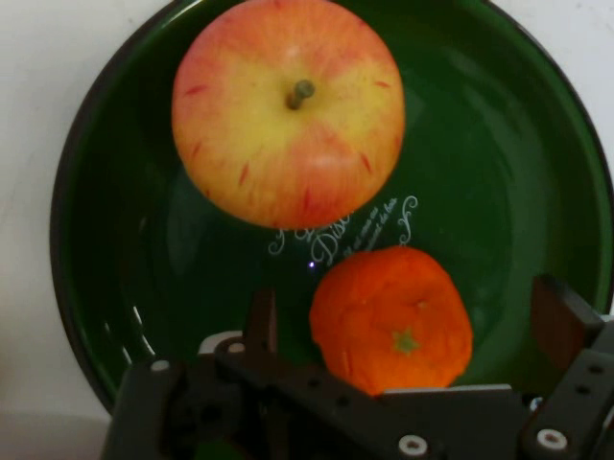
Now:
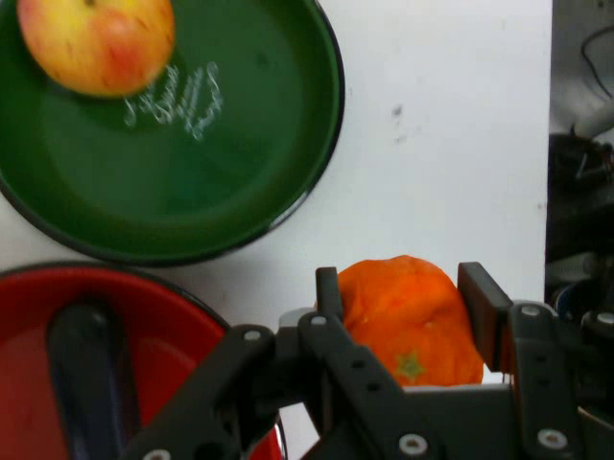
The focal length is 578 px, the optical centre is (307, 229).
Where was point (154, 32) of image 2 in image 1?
[377, 176]
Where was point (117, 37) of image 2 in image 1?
[323, 178]
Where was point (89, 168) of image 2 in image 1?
[200, 304]
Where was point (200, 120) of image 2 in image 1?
hidden
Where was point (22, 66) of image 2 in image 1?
[151, 134]
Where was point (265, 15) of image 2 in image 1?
[509, 150]
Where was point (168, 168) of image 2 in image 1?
[308, 334]
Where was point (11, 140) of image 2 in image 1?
[104, 247]
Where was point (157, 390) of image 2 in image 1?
out of view
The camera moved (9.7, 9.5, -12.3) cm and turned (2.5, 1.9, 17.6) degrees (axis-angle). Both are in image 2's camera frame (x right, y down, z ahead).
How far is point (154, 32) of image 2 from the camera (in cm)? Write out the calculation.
In image 1: (377, 176)
Lens distortion: small
Without the rotation = (377, 176) rotated by (-2.5, -1.9, -17.6) degrees = (342, 185)
Disparity in x = 342 - 154 = 188 px
Pixels from centre = 342 - 307 = 35 px
Depth = (focal length * move right - pixels from centre * move ahead) / disparity = (578 * 9.7 - 35 * (-12.3)) / 188 = (5606.6 - (-430.5)) / 188 = 6037.1 / 188 = 32.1 cm
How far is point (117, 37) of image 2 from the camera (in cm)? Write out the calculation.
In image 1: (323, 178)
Lens distortion: small
Without the rotation = (323, 178) rotated by (-2.5, -1.9, -17.6) degrees = (292, 203)
Disparity in x = 292 - 117 = 175 px
Pixels from centre = 292 - 307 = -15 px
Depth = (focal length * move right - pixels from centre * move ahead) / disparity = (578 * 9.7 - (-15) * (-12.3)) / 175 = (5606.6 - 184.5) / 175 = 5422.1 / 175 = 31.0 cm
